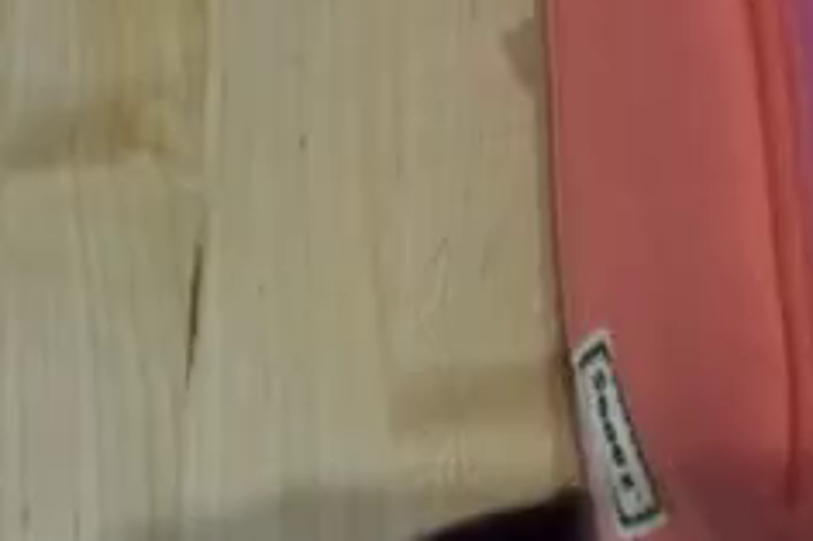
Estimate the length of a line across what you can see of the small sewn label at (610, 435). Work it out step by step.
Physical size ≈ 3.8 cm
Opposite edges: (582, 344), (642, 535)
Size in the image = √((642 - 582)² + (535 - 344)²) = 200 px
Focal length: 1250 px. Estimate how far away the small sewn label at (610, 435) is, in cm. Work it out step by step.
Distance = focal length × physical size / size in the image = 1250 × 3.8 / 200 = 23.8 cm
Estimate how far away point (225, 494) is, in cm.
27.3
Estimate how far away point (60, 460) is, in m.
0.275
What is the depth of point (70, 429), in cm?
27.6
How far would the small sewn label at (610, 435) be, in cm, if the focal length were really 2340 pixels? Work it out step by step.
Distance = focal length × physical size / size in the image = 2340 × 3.8 / 200 = 44.5 cm
